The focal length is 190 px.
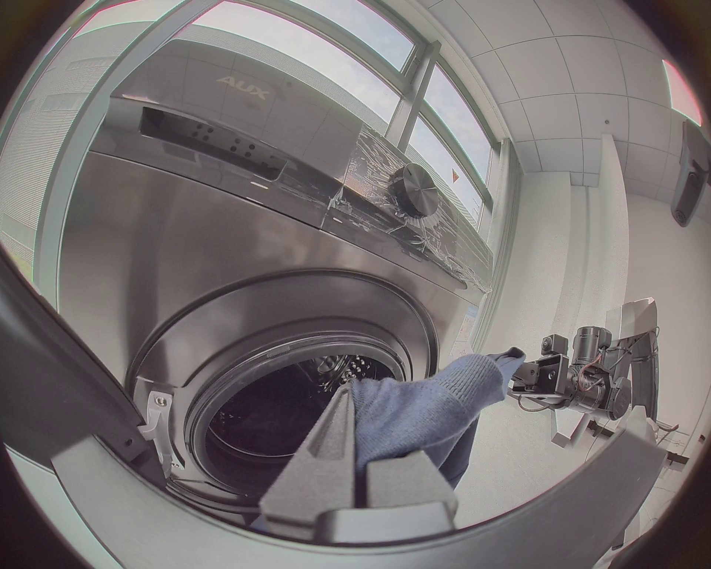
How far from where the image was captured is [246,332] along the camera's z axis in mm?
146

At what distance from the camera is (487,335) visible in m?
1.95

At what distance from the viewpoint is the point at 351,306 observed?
19.5cm

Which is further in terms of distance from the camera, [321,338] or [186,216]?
[321,338]

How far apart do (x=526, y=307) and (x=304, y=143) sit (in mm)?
2519

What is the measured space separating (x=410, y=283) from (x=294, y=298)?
133mm

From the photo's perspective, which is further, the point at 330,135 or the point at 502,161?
the point at 502,161

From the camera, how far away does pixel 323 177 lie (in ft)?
0.44

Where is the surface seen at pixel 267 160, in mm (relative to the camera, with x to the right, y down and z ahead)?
(-63, -89, 116)

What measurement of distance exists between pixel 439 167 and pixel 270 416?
5.639 ft

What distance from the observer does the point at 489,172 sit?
5.739 ft

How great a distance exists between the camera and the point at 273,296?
15.0 cm

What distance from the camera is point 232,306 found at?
0.440 feet

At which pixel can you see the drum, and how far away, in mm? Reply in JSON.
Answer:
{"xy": [258, 422], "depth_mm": 319}

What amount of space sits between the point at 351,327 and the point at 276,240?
117 millimetres

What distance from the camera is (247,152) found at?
0.352ft

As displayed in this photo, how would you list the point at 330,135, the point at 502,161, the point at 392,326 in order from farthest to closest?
1. the point at 502,161
2. the point at 392,326
3. the point at 330,135

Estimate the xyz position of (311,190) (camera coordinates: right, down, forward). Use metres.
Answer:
(-0.033, -0.071, 0.137)
